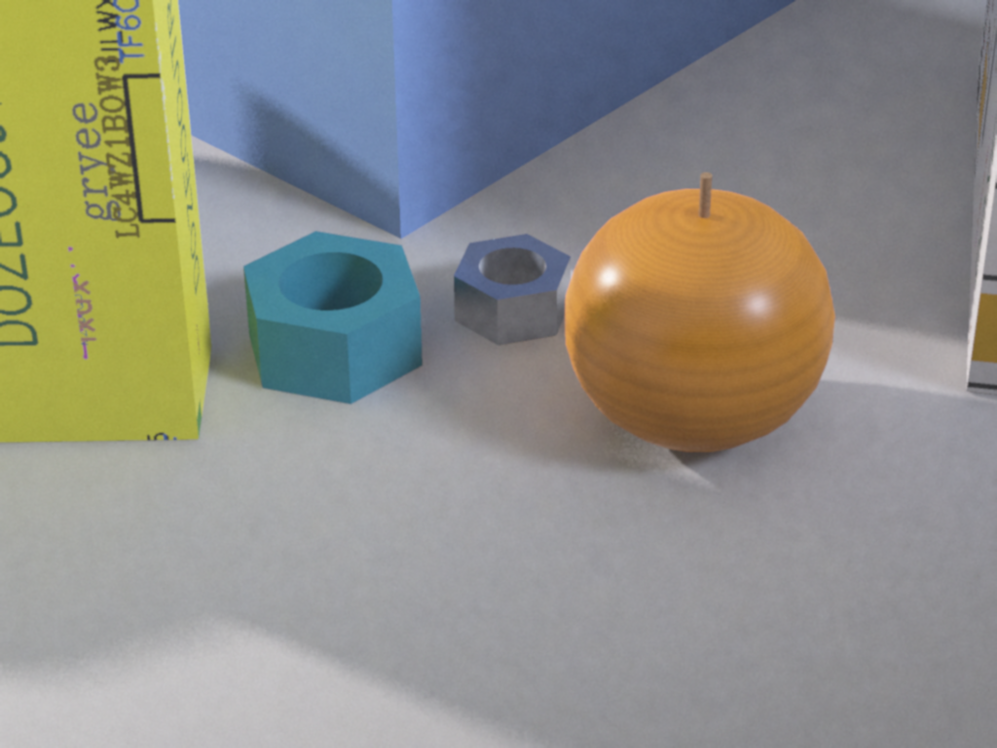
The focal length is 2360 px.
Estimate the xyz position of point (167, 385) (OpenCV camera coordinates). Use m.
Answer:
(-0.074, 0.003, 0.529)

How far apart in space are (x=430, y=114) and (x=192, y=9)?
7.6cm

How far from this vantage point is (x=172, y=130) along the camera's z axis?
500 mm

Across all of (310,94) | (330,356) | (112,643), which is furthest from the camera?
(310,94)

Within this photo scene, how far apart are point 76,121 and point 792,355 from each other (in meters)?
0.159

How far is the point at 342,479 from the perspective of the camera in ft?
1.731

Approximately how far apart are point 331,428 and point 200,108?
136 mm

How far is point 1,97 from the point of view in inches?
19.08

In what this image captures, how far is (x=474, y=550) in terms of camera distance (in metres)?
0.508

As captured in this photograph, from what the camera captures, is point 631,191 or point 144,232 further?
point 631,191

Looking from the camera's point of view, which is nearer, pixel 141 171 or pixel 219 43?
pixel 141 171

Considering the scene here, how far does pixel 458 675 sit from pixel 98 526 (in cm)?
9.2

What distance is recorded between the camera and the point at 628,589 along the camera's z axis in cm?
49.7

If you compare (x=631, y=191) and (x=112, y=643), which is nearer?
(x=112, y=643)

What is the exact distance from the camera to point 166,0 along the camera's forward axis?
0.494 m

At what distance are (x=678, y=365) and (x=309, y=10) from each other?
0.152 meters

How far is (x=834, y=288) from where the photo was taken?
58.7cm

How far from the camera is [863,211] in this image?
0.615 m

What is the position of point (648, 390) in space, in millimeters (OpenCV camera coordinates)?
(32, 3, 506)

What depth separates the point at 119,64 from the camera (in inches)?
18.92

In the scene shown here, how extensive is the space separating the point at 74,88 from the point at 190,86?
0.156 metres

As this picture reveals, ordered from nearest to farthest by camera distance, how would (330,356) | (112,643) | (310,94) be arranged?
(112,643)
(330,356)
(310,94)

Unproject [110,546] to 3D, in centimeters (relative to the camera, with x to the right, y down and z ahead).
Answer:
(-8.4, 3.7, 51.0)
